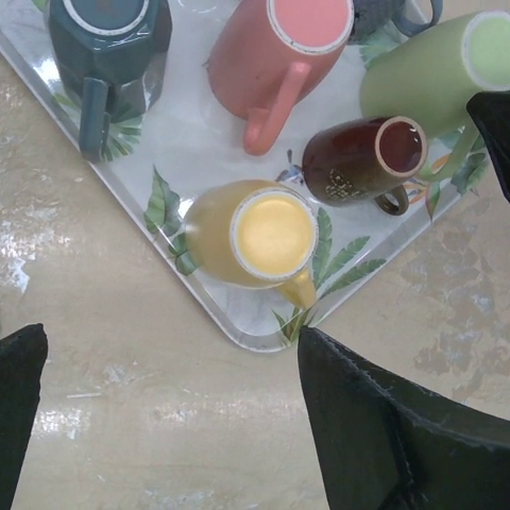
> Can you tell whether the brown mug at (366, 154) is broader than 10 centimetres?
No
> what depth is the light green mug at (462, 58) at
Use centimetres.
It's about 30.0 centimetres away.
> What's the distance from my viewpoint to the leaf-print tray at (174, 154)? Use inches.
Roughly 14.5 inches from the viewpoint.
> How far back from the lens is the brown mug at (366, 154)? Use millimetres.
Depth: 312 millimetres.
